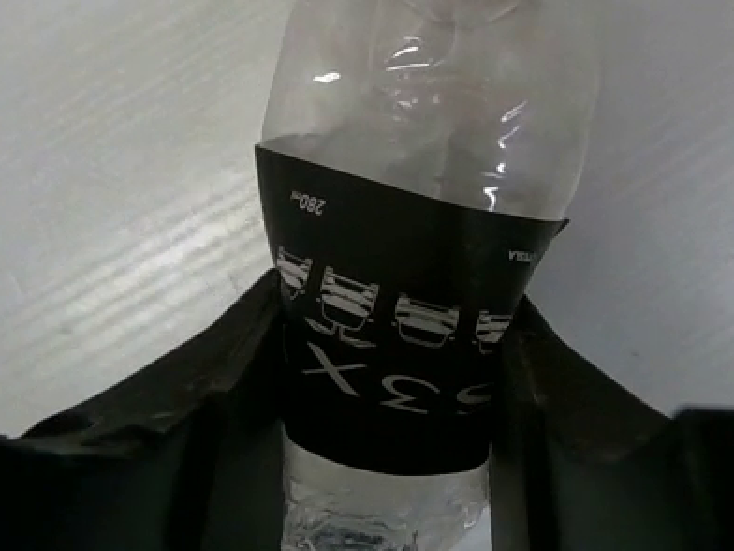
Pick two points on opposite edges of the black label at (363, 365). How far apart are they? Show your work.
Real span ≈ 4.9 cm
Edges: (339, 462), (407, 192)
Span in the image = sqrt((407 - 339)^2 + (462 - 192)^2) = 278 px
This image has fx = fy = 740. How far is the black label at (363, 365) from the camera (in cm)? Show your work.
Depth = focal length * real span / span in the image = 740 * 4.9 / 278 = 13.0 cm
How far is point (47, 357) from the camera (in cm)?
17.4
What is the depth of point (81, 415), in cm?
7.6
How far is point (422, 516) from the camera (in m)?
0.133
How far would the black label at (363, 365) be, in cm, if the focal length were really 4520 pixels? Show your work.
Depth = focal length * real span / span in the image = 4520 * 4.9 / 278 = 79.7 cm
